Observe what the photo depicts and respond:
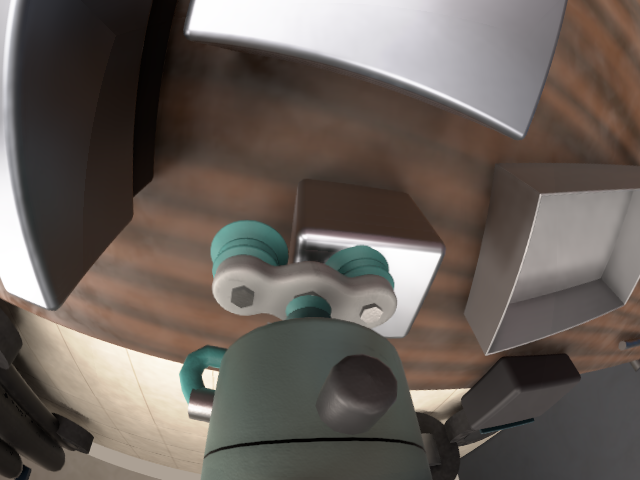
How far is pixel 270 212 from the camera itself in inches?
7.33

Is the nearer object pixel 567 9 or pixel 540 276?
pixel 567 9

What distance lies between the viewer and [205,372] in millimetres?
1692

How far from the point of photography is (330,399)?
0.140ft

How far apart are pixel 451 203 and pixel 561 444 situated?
3770mm

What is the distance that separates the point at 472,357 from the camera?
289 mm

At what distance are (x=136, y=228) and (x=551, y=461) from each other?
13.180 ft

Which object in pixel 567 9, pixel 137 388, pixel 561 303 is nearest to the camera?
pixel 567 9

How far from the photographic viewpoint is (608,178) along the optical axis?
14.5 cm

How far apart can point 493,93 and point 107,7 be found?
0.449 feet

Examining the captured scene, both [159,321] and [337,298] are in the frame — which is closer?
[337,298]

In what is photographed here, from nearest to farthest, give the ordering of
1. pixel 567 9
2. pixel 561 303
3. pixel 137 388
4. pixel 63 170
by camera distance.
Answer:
pixel 63 170
pixel 567 9
pixel 561 303
pixel 137 388

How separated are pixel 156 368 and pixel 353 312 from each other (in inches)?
82.23

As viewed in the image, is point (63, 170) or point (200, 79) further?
point (200, 79)

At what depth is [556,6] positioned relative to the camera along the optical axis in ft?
0.210

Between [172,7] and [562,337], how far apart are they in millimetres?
508

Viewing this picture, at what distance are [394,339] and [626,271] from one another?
0.270 meters

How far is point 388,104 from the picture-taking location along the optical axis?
154 millimetres

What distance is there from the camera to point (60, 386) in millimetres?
1980

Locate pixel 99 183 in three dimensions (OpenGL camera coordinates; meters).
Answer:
(-0.089, 0.023, -0.098)

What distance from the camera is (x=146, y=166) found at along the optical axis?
5.89 inches

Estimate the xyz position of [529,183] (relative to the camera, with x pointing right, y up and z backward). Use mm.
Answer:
(120, 32, -143)

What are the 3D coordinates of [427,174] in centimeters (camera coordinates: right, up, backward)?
(6.7, 4.1, -17.7)
